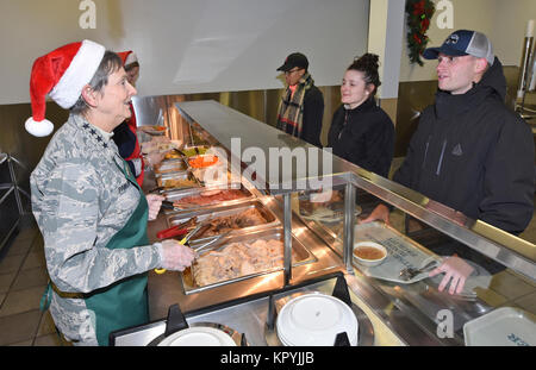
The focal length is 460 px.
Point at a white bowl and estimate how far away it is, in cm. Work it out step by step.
Location: (316, 321)
Edge pixels: (276, 323), (356, 319)
Span in the image = √((356 - 276)² + (323 - 319)²) = 80 px
Actual span ≈ 21.6 cm
Depth = focal length · actual span / span in the image = 460 · 21.6 / 80 = 124.2 cm
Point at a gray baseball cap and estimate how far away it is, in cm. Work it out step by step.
Location: (463, 46)
Edge pixels: (424, 50), (492, 45)
Span in the image = √((492 - 424)² + (50 - 45)²) = 68 px
Actual span ≈ 28.0 cm
Depth = focal length · actual span / span in the image = 460 · 28.0 / 68 = 189.4 cm
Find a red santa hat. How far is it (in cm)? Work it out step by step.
Location: (61, 80)
Edge pixels: (25, 127), (91, 41)
Span in the image = √((91 - 25)² + (127 - 41)²) = 108 px
Actual span ≈ 34.1 cm
Depth = focal length · actual span / span in the image = 460 · 34.1 / 108 = 145.2 cm
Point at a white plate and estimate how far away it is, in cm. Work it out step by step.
Location: (199, 338)
Edge pixels: (159, 344), (230, 337)
Span in the image = √((230 - 159)² + (344 - 337)²) = 71 px
Actual span ≈ 19.3 cm
Depth = focal length · actual span / span in the image = 460 · 19.3 / 71 = 125.0 cm
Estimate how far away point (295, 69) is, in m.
3.683
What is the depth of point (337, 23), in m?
5.242
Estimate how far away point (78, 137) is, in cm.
144.4
